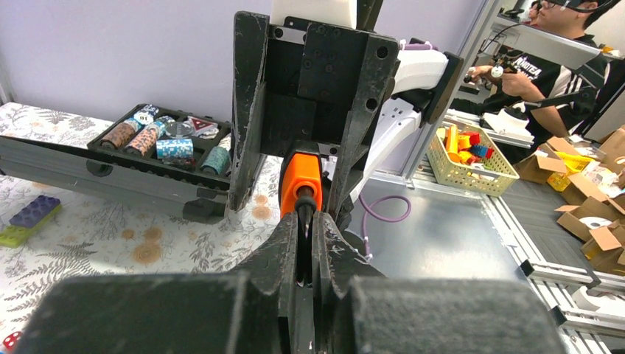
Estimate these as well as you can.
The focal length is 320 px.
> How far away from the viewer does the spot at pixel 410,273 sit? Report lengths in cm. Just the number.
60.9
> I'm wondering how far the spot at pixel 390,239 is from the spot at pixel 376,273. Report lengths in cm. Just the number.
62.3
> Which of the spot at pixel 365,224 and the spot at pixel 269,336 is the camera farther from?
spot at pixel 365,224
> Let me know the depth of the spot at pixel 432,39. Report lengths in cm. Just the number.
68.2
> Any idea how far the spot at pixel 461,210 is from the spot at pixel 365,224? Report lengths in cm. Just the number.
29.7
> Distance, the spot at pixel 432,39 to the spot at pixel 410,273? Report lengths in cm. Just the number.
49.4
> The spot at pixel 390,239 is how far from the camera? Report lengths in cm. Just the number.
67.4
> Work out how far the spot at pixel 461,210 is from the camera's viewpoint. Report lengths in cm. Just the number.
81.6
